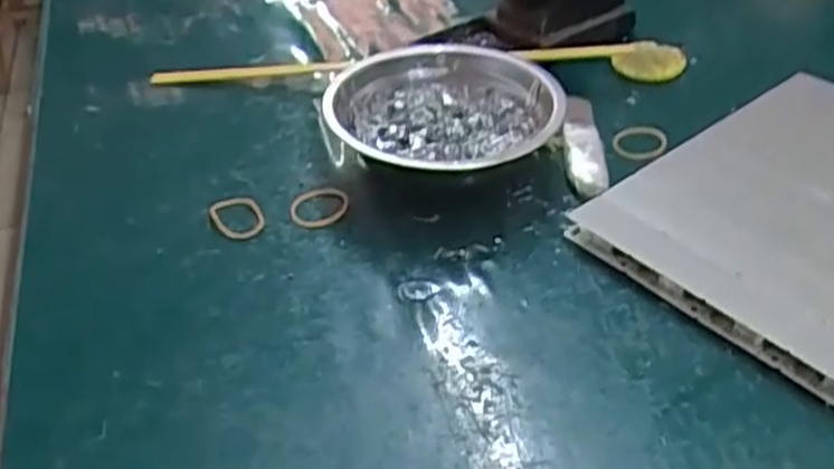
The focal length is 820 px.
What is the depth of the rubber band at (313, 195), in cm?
41.7
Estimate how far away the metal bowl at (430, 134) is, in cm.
46.2
